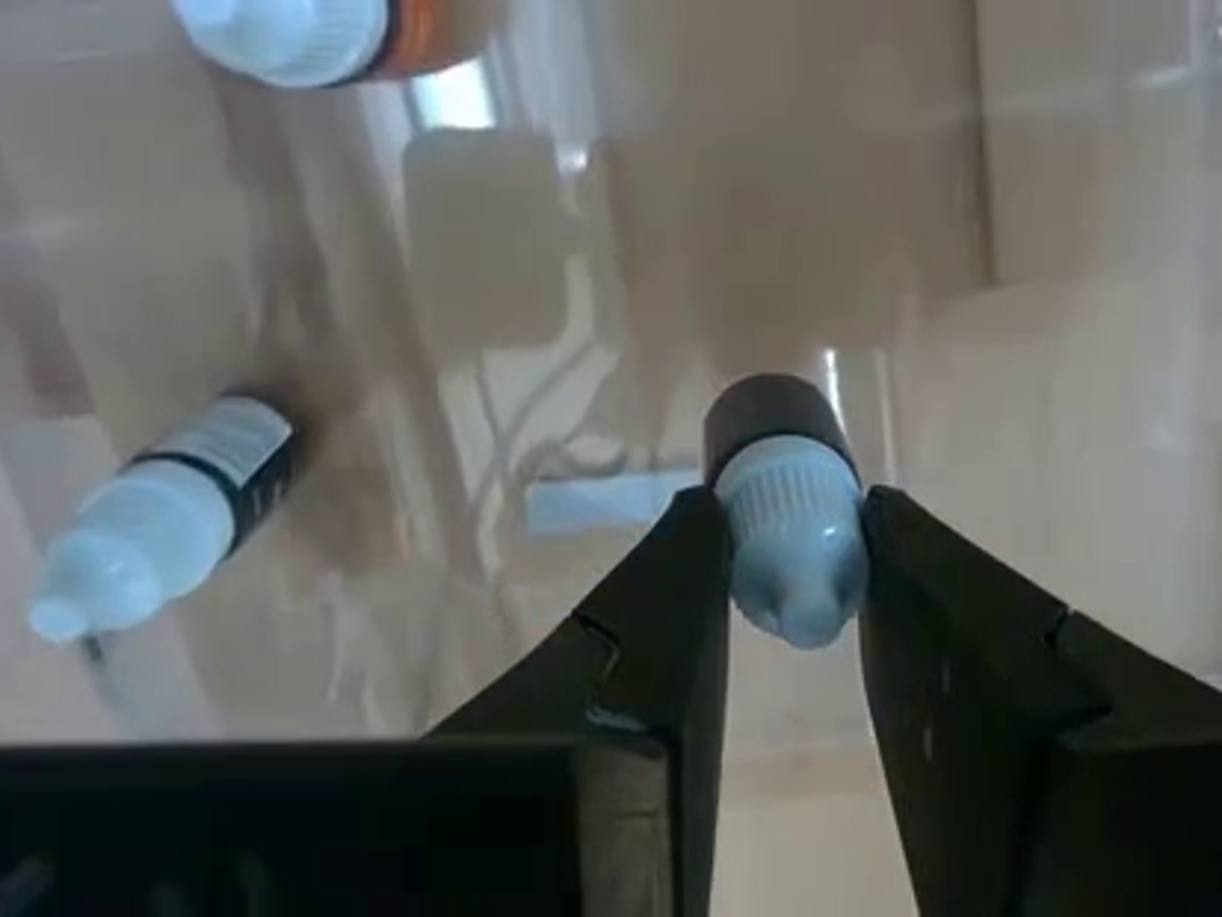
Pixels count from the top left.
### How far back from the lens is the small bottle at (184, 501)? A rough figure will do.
approximately 12 centimetres

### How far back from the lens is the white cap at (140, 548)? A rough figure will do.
approximately 12 centimetres

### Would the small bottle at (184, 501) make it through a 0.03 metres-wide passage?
yes

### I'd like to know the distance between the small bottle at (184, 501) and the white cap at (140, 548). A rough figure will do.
approximately 1 centimetre

